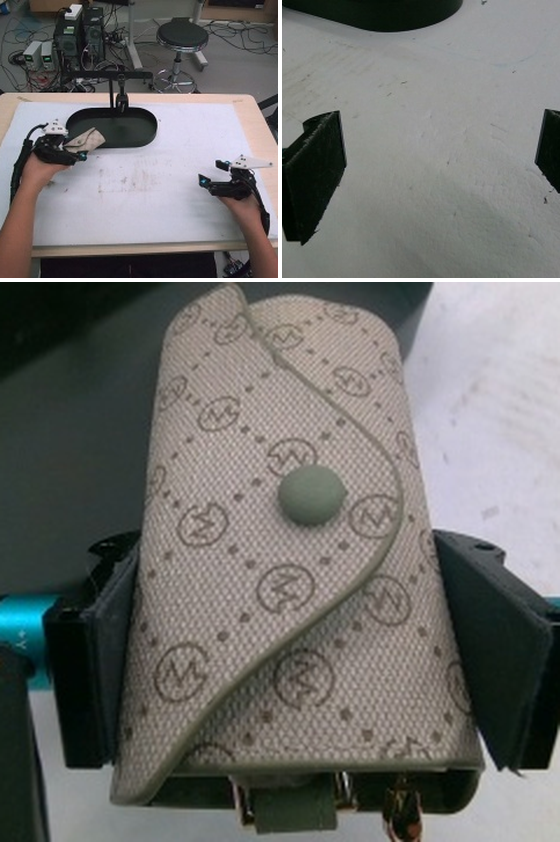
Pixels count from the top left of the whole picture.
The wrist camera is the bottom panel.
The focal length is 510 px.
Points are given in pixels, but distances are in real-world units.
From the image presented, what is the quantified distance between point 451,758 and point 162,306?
26.1 centimetres

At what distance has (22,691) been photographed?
0.059 metres

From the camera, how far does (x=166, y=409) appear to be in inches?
3.47

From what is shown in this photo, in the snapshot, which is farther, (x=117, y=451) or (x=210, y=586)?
(x=117, y=451)

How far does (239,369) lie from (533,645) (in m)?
0.062

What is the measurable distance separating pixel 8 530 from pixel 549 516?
0.207 meters

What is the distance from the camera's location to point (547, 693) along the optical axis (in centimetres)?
6.9

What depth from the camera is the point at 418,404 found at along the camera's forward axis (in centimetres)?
23.5

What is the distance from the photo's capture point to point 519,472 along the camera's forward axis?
0.218 meters

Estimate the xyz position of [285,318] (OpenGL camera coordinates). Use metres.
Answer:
(0.001, 0.048, -0.099)

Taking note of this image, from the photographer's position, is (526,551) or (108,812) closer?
(108,812)

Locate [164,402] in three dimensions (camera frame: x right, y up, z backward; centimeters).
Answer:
(-2.1, 2.9, -9.0)

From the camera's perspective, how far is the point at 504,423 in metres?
0.233

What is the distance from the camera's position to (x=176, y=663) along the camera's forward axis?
68mm

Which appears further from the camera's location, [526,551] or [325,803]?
[526,551]

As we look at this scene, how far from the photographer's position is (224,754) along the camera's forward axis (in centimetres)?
6.6
